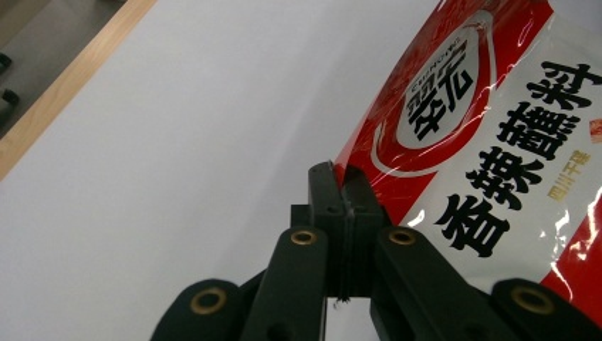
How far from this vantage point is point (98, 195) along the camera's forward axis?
231mm

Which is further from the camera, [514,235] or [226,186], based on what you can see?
[226,186]

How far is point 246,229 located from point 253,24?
0.189 metres

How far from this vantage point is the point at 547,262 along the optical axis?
0.132 m

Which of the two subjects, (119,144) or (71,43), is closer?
(119,144)

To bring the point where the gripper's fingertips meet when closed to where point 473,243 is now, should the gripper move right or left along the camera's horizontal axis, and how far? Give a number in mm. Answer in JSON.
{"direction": "right", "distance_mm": 72}

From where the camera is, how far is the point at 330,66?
0.762ft

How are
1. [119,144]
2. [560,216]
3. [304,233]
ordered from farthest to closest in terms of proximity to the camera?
[119,144] > [560,216] > [304,233]

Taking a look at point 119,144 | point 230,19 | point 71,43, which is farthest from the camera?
point 71,43

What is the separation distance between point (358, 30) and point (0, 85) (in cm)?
194.9

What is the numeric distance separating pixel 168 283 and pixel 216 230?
42 millimetres

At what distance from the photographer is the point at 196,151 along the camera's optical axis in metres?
0.227

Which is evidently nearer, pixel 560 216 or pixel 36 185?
pixel 560 216

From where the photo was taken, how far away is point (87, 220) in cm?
22.3

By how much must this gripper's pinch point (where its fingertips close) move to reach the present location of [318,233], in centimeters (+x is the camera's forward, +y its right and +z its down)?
(-3.4, -0.5, 0.9)

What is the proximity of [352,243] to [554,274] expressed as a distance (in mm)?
105

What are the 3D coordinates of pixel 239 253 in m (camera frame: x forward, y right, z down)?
(0.184, -0.037, 0.050)

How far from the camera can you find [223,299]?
0.061 meters

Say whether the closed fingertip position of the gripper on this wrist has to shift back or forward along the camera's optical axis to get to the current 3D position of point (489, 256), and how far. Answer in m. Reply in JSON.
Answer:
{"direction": "forward", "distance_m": 0.028}

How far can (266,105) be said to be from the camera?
0.754 feet

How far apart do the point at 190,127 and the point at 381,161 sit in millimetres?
151

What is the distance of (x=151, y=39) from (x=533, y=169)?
33.4 centimetres

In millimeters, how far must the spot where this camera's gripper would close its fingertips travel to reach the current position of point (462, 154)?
93

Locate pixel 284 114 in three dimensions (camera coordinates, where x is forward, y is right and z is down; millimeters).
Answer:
(222, -12, -40)

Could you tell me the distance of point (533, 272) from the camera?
0.436 feet

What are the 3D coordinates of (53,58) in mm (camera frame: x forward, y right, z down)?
(1475, -1198, -538)

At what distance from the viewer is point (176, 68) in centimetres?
27.6
